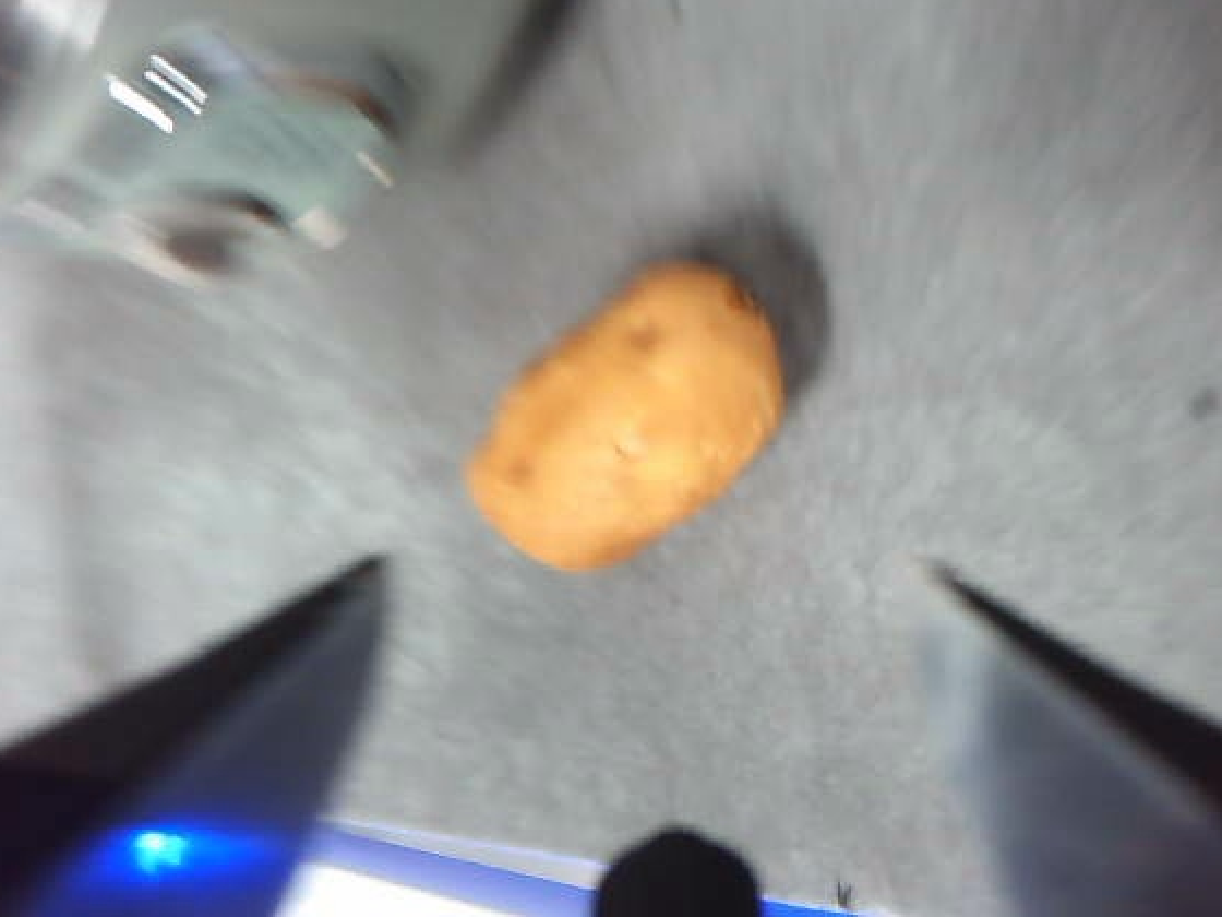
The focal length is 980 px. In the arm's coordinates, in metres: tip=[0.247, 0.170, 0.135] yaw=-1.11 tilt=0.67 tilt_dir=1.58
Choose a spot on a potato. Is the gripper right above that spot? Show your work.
Potato: pixel (651, 405)
Going straight down, the gripper lands at: (977, 455)
Gap right in the image ≈ -0.061 m
Gap up in the image ≈ 0.012 m
Image right, in the arm's axes = (cos(yaw), sin(yaw)) = (cos(-1.11), sin(-1.11)) = (0.445, -0.896)
Image up, in the arm's axes = (-sin(yaw), cos(yaw)) = (0.896, 0.445)
Move = gap right · image right + gap up · image up = -0.061 · (0.445, -0.896) + 0.012 · (0.896, 0.445) = (-0.016, 0.060) m
Goal = tip + move = (0.247, 0.170) + (-0.016, 0.060) = (0.231, 0.230) m
Length of the move = √((-0.016)² + 0.060²) = 0.062 m
Lined up (within 0.02 m)? 0.062 ≥ 0.02, so no
